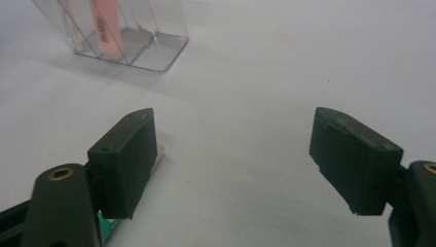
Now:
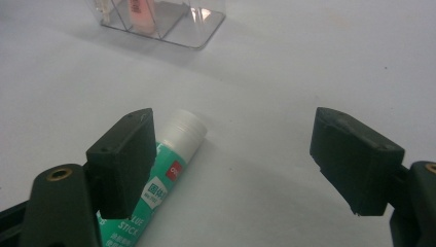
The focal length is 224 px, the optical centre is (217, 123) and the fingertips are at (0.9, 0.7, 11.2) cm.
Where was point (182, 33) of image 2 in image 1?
[148, 58]
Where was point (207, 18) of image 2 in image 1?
[170, 42]
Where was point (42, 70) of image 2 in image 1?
[18, 98]
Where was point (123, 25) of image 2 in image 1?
[94, 53]
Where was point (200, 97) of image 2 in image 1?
[162, 116]
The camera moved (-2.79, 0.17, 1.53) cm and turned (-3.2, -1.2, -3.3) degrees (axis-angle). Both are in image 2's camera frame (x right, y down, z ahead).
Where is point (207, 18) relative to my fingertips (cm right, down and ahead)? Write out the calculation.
In image 1: (170, 42)
Lens distortion: small
With the camera's turn undone = (170, 42) rotated by (3.2, 1.2, 3.3) degrees = (179, 25)
Parallax in x = 179 - 207 = -28 px
Pixels from centre = 179 - 217 = -38 px
Depth = (focal length * move right - pixels from centre * move ahead) / parallax = (224 * (-2.79) - (-38) * 1.53) / (-28) = (-624.96 - (-58.14)) / (-28) = -566.82 / (-28) = 20.2 cm
Right of the camera = (x - centre x) * depth / focal length = (207 - 217) * 20.2 / 224 = -0.9 cm
Down from the camera = (y - centre y) * depth / focal length = (18 - 123) * 20.2 / 224 = -9.5 cm
From the fingertips = (right, down, depth) - fingertips = (-0.9, -9.5, 20.2) - (0.9, 0.7, 11.2) = (-1.8, -10.2, 9.0) cm
Would the fingertips close on that exact spot? no
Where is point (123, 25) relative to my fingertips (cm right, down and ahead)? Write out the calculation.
In image 1: (94, 53)
Lens distortion: small
With the camera's turn undone = (94, 53) rotated by (3.2, 1.2, 3.3) degrees = (102, 33)
Parallax in x = 102 - 123 = -21 px
Pixels from centre = 102 - 217 = -115 px
Depth = (focal length * move right - pixels from centre * move ahead) / parallax = (224 * (-2.79) - (-115) * 1.53) / (-21) = (-624.96 - (-175.95)) / (-21) = -449.01 / (-21) = 21.4 cm
Right of the camera = (x - centre x) * depth / focal length = (123 - 217) * 21.4 / 224 = -9.0 cm
Down from the camera = (y - centre y) * depth / focal length = (25 - 123) * 21.4 / 224 = -9.4 cm
From the fingertips = (right, down, depth) - fingertips = (-9.0, -9.4, 21.4) - (0.9, 0.7, 11.2) = (-9.9, -10.1, 10.2) cm
Would the fingertips close on that exact spot? no
